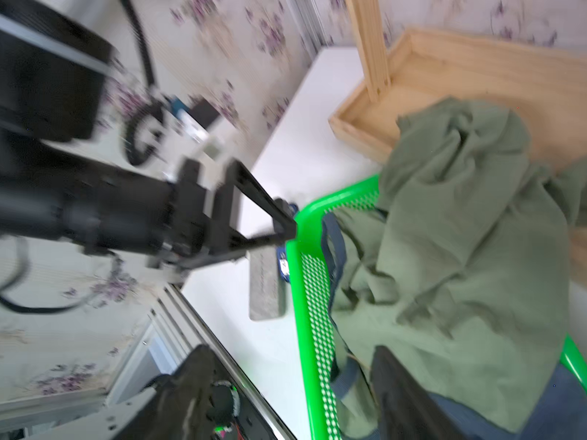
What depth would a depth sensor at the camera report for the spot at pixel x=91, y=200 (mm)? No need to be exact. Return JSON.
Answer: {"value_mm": 151}
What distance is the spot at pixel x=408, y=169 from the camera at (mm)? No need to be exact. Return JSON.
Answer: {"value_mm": 315}
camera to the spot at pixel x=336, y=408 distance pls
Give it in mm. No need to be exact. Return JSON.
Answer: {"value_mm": 292}
